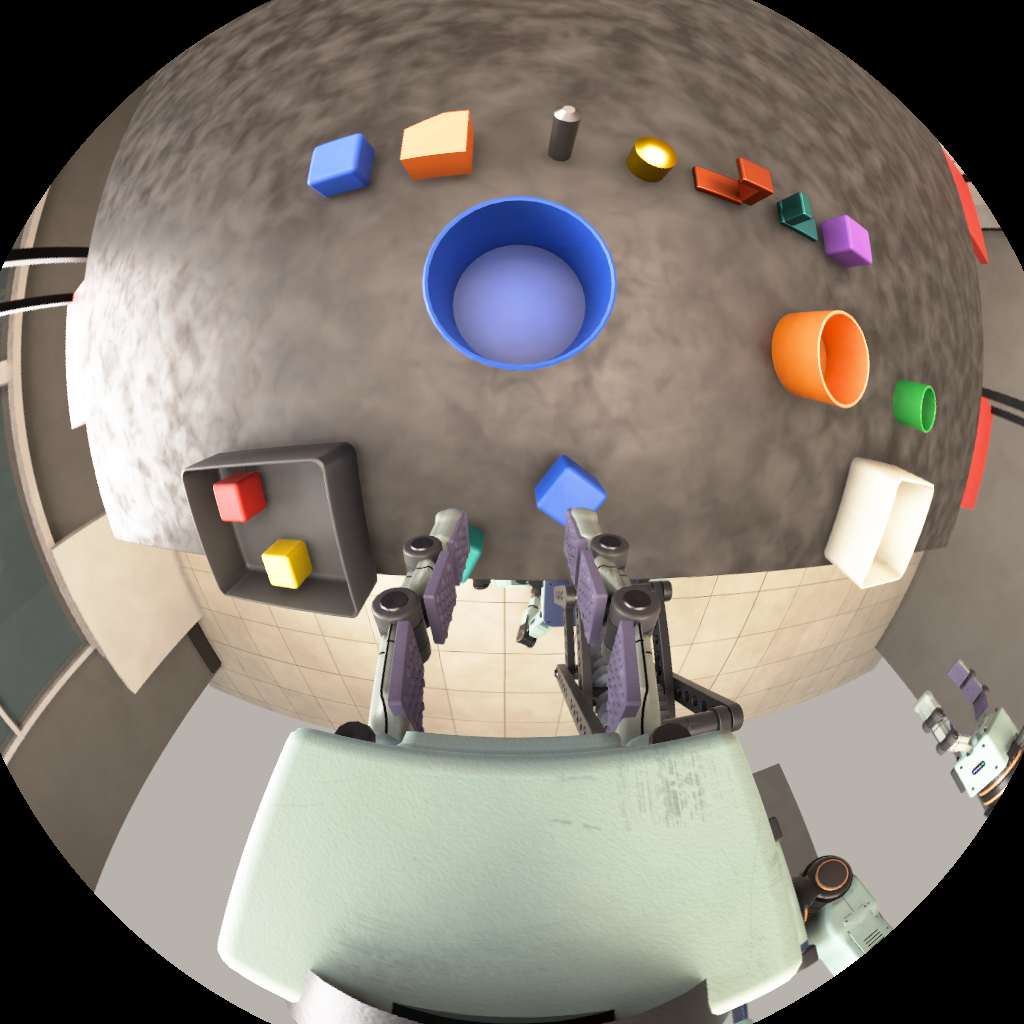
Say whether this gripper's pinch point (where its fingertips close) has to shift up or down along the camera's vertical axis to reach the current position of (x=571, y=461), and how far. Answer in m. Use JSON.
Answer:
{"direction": "up", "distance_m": 0.053}

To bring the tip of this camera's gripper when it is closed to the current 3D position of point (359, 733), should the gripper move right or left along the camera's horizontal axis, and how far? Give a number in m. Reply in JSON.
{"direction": "left", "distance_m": 0.028}

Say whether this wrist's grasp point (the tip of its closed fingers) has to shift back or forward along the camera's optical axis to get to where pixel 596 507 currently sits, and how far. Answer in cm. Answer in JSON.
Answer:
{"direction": "forward", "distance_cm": 9.5}

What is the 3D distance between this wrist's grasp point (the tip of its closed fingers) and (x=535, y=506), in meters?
0.14

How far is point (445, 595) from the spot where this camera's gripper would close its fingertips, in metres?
0.04

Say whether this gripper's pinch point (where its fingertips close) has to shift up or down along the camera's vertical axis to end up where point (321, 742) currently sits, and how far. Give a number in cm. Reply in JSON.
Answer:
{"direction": "down", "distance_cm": 2.1}

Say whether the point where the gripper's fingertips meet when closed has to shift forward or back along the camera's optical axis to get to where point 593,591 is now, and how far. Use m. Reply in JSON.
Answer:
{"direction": "back", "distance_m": 0.039}

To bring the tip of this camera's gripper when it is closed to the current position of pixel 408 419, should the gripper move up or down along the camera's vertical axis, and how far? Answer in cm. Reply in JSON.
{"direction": "up", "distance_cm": 8.7}

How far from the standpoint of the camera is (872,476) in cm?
21.2

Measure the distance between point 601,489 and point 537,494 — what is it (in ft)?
0.15

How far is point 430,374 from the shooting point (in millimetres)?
234

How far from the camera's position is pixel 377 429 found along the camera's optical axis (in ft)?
0.82

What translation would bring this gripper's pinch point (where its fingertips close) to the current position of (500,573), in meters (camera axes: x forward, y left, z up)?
(0.163, 0.012, -0.039)

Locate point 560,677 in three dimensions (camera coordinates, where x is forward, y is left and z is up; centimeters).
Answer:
(80.3, -12.5, -42.6)

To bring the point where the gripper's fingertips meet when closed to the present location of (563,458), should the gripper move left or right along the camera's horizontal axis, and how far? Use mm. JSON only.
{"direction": "right", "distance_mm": 36}

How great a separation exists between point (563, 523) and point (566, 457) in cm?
4.9

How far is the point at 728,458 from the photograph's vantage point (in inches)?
9.99

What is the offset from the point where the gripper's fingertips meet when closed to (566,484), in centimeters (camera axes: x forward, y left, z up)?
(8.8, -3.5, 3.5)

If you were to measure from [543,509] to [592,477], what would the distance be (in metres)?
0.05

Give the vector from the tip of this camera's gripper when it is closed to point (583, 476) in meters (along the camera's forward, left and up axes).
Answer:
(0.088, -0.047, 0.040)
